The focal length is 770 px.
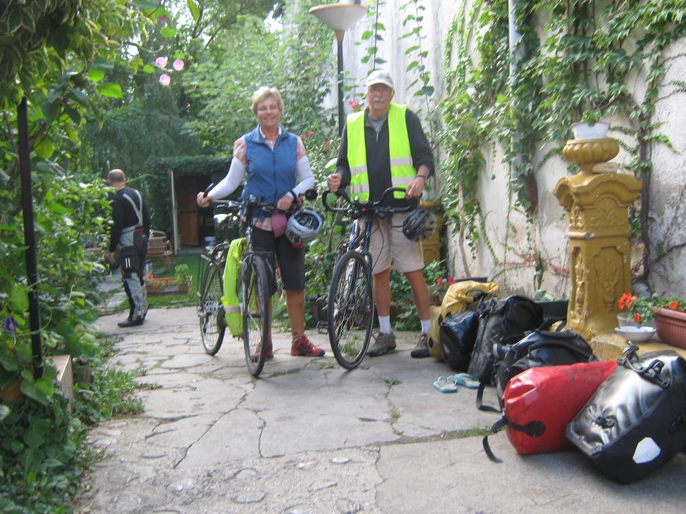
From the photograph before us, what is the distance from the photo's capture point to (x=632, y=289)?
445 cm

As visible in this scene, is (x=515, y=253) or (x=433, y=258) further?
(x=433, y=258)

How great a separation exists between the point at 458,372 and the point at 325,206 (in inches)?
58.8

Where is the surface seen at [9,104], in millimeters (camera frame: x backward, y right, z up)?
(-3115, -1352, 618)

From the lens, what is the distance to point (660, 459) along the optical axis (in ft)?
9.38

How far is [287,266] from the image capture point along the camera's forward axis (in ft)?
17.7

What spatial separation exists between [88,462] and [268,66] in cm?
1038

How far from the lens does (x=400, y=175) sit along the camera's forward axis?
5.50 metres

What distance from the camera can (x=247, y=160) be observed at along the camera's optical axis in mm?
5414

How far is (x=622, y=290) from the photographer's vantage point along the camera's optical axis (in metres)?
4.38

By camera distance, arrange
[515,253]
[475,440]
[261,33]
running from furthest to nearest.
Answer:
[261,33] > [515,253] > [475,440]

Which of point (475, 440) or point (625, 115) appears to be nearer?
point (475, 440)

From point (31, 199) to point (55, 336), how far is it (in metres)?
0.66

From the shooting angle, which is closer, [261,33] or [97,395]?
[97,395]

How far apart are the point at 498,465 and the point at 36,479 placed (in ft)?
6.07

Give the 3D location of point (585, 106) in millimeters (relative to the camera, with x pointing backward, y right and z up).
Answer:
(-4863, 1534, 957)

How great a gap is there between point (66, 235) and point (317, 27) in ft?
29.7

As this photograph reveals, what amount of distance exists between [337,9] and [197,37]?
21247 mm

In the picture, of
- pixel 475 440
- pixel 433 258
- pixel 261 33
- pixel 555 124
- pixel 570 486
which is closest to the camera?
pixel 570 486

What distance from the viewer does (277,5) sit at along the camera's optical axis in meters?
26.4

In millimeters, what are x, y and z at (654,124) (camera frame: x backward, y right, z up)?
(-4207, 1709, 729)

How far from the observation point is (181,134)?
22.9 metres

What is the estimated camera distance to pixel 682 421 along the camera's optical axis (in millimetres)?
2863
